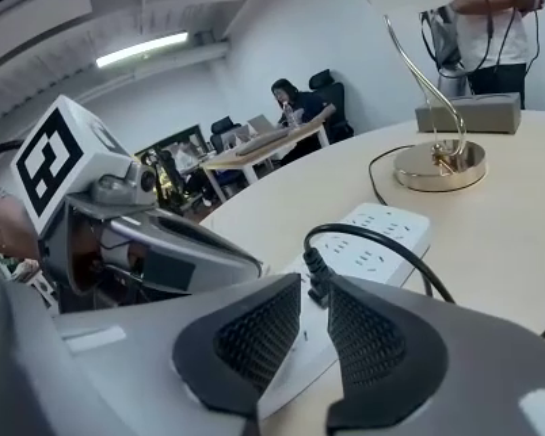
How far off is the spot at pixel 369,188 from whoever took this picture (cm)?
30.6 cm
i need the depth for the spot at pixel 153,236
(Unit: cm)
12.2 cm
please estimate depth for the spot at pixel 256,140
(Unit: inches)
46.6 in
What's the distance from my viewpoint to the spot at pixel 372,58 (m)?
1.209 m
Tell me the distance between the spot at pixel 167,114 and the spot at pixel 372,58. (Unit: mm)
3201 mm
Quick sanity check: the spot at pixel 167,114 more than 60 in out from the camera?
yes
